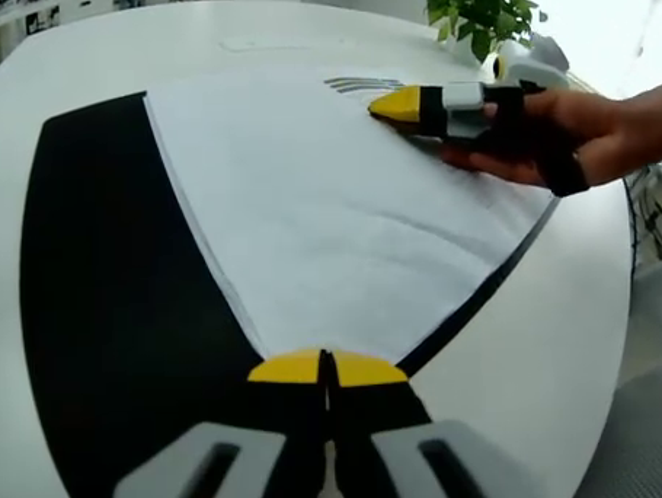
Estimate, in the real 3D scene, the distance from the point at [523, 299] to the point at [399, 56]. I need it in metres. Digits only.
0.541
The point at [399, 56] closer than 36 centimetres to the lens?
no
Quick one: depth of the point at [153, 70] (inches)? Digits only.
10.7
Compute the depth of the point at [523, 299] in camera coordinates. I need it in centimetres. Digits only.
17.9
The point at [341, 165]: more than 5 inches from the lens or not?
yes
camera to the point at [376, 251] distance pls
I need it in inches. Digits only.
6.6
